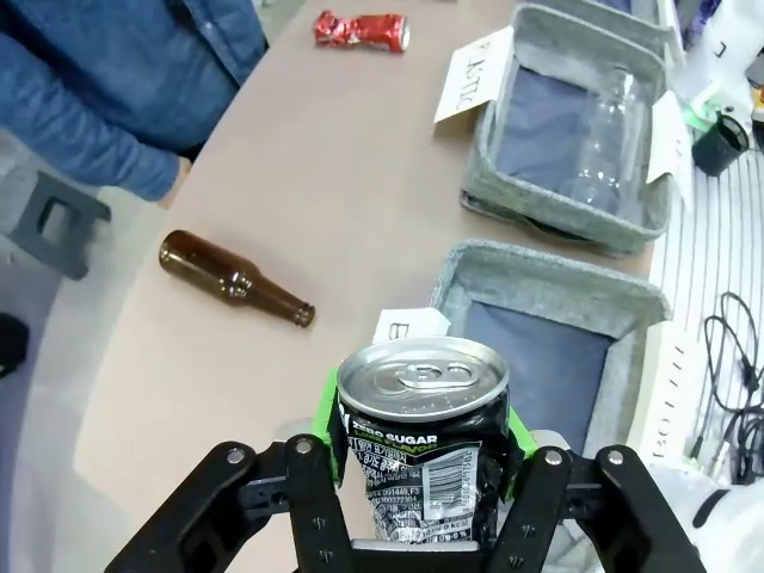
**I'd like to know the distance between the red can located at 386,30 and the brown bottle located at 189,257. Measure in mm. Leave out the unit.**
390

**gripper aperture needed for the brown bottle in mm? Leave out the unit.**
48

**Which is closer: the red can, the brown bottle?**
brown bottle

